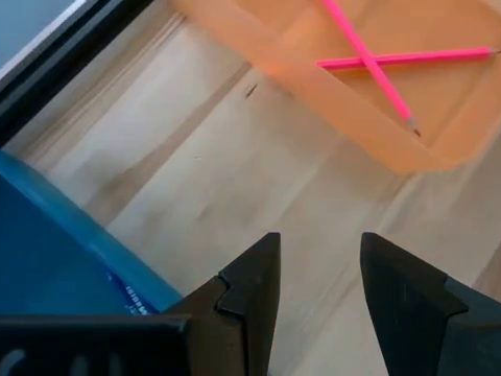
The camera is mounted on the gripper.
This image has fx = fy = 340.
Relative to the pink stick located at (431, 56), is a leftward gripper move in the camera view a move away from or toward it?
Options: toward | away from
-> away from
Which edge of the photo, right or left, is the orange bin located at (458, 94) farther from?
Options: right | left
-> left
